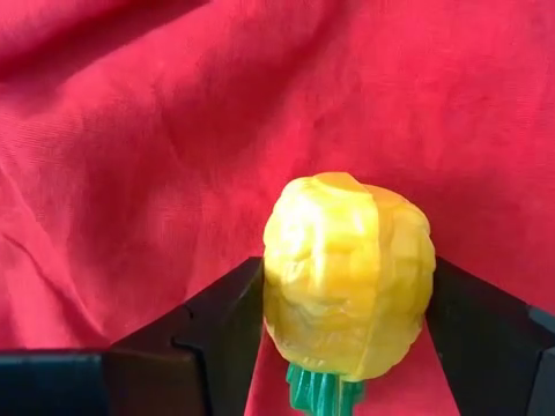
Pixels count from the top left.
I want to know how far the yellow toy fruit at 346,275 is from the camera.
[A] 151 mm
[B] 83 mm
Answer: B
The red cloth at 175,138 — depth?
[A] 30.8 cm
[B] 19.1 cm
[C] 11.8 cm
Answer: C
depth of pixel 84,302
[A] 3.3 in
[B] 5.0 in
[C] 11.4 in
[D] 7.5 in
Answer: B
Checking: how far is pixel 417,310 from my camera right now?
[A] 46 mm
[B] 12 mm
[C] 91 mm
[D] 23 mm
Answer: C
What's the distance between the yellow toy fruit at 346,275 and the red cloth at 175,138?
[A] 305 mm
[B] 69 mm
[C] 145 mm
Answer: B
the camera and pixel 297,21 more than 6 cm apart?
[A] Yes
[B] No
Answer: A
